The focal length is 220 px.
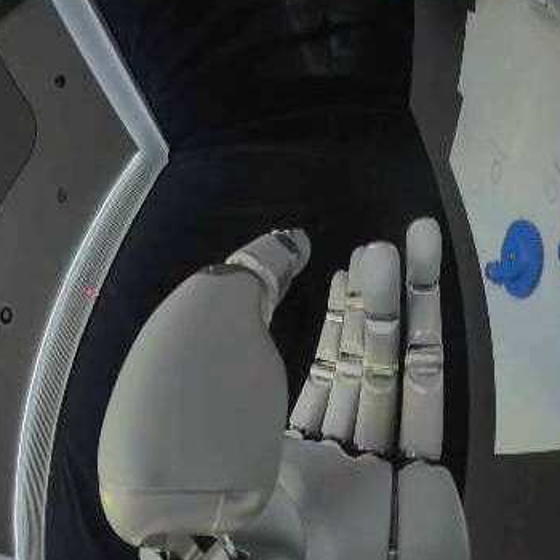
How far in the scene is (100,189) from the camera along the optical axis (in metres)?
1.215

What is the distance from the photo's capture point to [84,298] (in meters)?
0.981

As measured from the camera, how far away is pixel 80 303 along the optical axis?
97.6cm

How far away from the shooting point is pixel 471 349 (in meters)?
0.242

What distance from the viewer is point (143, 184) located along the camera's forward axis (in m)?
1.375
